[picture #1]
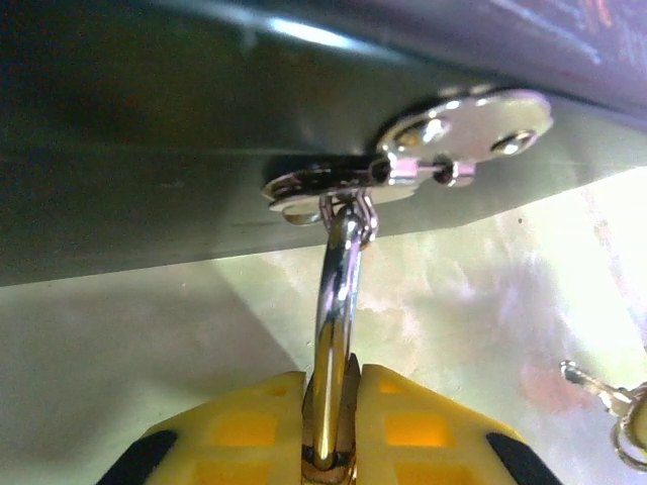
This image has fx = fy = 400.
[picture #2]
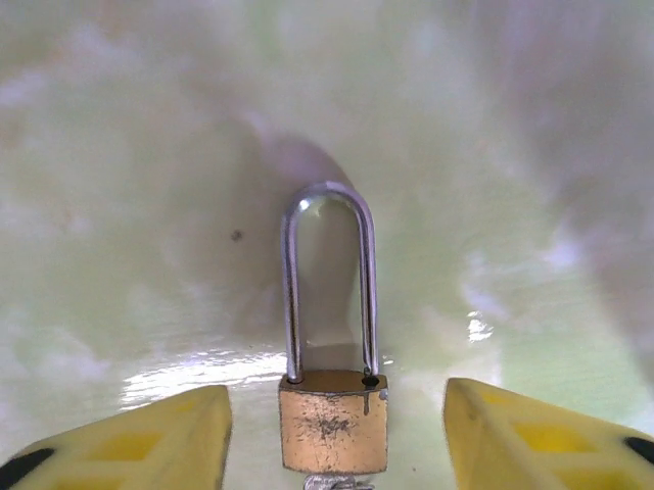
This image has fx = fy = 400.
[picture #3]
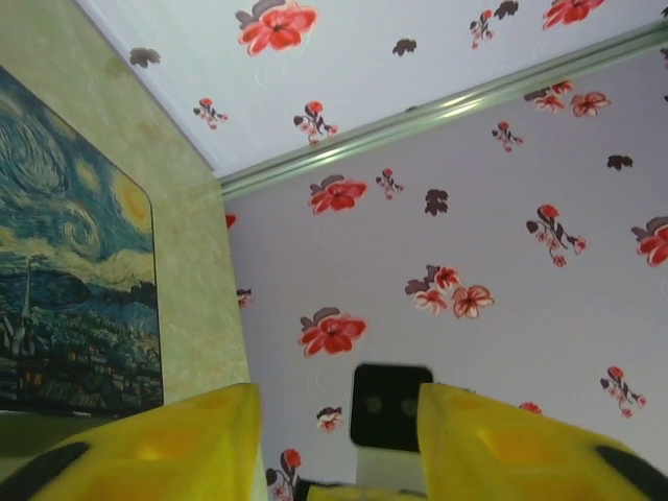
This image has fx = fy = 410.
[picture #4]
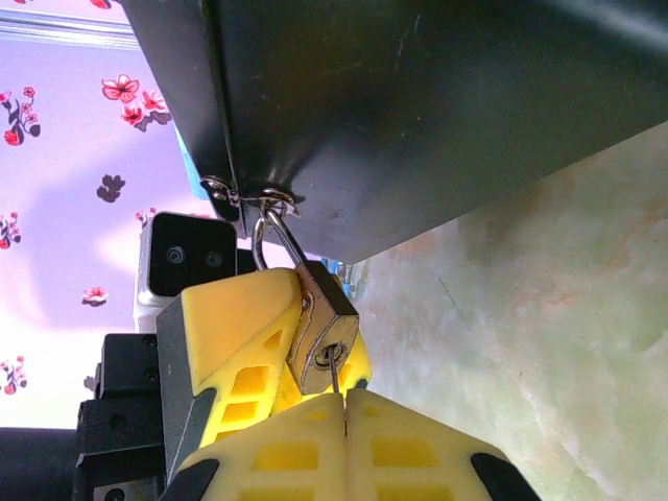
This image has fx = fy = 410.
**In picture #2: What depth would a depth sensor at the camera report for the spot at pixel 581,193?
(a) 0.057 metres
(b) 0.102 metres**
b

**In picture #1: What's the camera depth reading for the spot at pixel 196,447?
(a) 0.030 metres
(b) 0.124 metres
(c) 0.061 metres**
c

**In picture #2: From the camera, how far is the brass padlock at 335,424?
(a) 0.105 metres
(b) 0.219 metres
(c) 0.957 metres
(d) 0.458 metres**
a

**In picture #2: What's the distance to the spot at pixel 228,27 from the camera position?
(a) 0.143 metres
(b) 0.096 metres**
b

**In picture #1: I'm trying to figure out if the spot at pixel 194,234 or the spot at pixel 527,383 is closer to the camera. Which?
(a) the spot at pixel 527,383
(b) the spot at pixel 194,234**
b

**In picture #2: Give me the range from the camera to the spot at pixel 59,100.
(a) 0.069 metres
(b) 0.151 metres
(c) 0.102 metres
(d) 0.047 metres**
c

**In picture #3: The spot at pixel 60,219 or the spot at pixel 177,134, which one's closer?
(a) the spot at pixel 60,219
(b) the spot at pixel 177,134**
a

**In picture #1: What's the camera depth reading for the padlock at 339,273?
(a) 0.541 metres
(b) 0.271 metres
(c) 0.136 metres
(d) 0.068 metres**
d

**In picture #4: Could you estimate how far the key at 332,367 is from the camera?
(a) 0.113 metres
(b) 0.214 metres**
a

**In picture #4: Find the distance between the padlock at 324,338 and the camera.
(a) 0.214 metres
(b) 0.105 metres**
b

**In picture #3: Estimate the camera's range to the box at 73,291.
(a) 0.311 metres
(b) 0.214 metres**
b

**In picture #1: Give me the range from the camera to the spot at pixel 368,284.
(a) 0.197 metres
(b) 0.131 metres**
b

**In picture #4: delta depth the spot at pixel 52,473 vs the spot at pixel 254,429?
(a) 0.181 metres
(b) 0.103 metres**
b

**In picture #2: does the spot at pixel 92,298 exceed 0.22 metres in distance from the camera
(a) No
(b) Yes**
a

